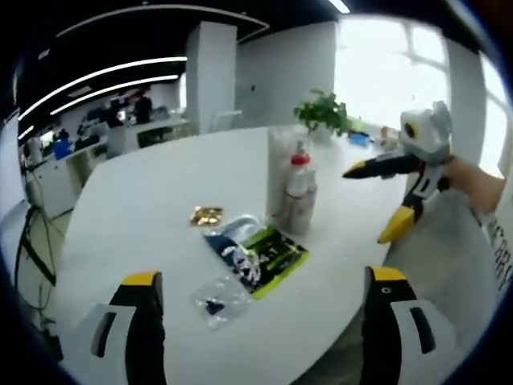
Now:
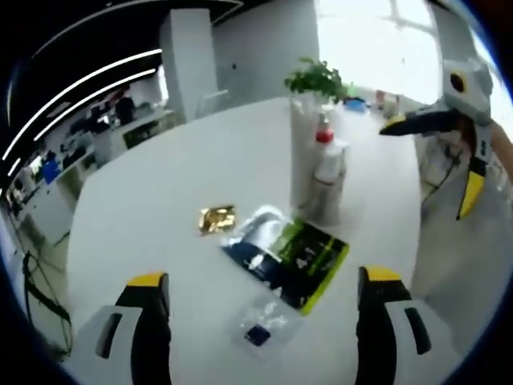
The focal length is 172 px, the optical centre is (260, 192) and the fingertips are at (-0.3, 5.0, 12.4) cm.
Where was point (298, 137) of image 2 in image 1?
[273, 157]
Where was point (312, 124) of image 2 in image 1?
[288, 148]
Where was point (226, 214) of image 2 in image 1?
[214, 214]
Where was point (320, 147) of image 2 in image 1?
[294, 168]
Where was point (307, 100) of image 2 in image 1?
[287, 128]
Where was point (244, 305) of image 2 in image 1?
[209, 282]
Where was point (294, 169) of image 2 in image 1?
[269, 183]
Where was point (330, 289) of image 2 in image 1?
[284, 283]
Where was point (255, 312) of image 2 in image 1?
[217, 288]
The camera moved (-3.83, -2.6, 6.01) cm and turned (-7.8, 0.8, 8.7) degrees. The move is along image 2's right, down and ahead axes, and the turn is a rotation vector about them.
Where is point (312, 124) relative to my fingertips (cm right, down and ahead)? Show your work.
In image 1: (288, 148)
Lens distortion: too large to triangulate
Depth ≈ 19.1 cm
Right of the camera ≈ 6.2 cm
Down from the camera ≈ -8.2 cm
From the fingertips = (right, down, depth) - fingertips = (6.2, -8.2, 19.1) - (-0.3, 5.0, 12.4) = (6.5, -13.2, 6.7) cm
Would the fingertips close on that exact spot? no
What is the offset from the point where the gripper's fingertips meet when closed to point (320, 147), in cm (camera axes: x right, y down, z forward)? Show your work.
In image 1: (294, 168)
Lens distortion: too large to triangulate
Depth ≈ 20.9 cm
Right of the camera ≈ 7.8 cm
Down from the camera ≈ -5.8 cm
From the fingertips = (right, down, depth) - fingertips = (7.8, -5.8, 20.9) - (-0.3, 5.0, 12.4) = (8.1, -10.8, 8.5) cm
Would the fingertips close on that exact spot? no
